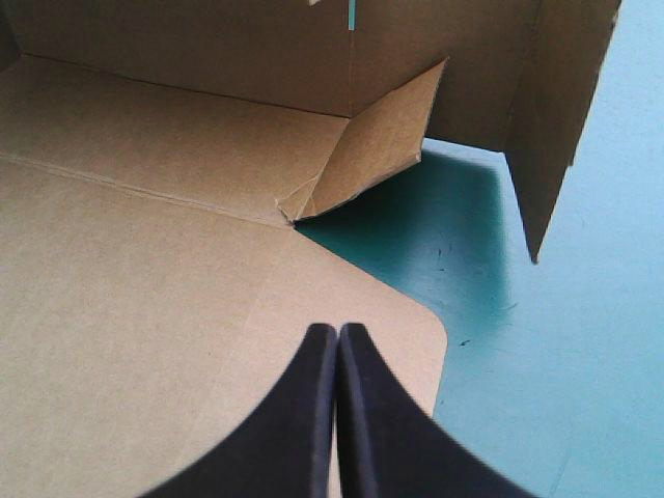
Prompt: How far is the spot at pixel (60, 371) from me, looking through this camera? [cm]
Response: The spot at pixel (60, 371) sits about 24.4 cm away.

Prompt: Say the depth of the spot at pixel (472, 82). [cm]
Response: Roughly 29.1 cm from the viewpoint.

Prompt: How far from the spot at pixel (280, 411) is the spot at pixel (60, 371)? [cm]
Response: It comes to 20.6 cm.

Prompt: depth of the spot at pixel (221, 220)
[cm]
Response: Depth: 29.6 cm.

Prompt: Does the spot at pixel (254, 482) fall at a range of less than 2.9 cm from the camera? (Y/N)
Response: N

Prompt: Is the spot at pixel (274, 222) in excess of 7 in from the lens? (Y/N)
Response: Y

